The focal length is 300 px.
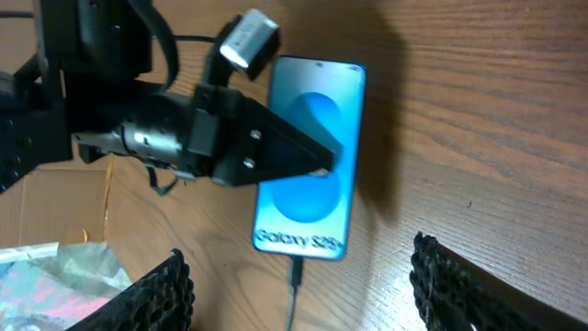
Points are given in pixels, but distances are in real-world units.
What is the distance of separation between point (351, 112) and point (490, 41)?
0.374ft

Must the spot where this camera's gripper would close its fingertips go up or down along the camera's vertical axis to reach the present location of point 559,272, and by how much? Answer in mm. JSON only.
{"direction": "down", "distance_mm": 34}

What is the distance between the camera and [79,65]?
19.6 cm

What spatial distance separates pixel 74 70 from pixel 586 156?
33.1 centimetres

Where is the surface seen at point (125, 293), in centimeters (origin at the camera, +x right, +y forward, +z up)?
(-3.9, 7.0, -3.1)

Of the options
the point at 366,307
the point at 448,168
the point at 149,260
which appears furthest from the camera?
the point at 149,260

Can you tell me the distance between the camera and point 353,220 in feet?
0.955

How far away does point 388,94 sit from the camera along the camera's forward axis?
0.272m

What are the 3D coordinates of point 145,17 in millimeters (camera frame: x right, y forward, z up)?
(-98, 198, 99)

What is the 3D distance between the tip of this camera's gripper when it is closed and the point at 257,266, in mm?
311

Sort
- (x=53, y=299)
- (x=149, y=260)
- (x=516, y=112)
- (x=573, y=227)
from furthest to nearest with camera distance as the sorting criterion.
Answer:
(x=53, y=299)
(x=149, y=260)
(x=516, y=112)
(x=573, y=227)

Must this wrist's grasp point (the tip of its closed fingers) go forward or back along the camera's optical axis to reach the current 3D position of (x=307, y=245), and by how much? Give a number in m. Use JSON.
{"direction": "forward", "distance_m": 0.135}

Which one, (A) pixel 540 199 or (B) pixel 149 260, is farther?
(B) pixel 149 260

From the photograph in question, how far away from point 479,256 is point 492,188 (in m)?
0.051

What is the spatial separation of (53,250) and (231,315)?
0.655m

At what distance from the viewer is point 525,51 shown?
204 mm

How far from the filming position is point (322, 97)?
0.750ft

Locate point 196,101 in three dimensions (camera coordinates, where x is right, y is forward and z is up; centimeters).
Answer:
(-6.0, 18.9, 4.0)

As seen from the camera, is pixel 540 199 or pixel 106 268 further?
pixel 106 268

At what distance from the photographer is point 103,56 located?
197 millimetres

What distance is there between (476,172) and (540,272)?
7.5 cm

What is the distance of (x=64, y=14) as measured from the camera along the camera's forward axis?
0.184m

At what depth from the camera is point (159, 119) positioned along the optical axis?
8.25 inches

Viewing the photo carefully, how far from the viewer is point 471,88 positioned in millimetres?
225

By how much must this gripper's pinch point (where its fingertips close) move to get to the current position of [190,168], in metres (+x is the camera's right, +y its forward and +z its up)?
(-0.064, 0.096, 0.032)

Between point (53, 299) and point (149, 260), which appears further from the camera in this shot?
point (53, 299)

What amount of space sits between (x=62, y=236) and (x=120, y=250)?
0.183 m
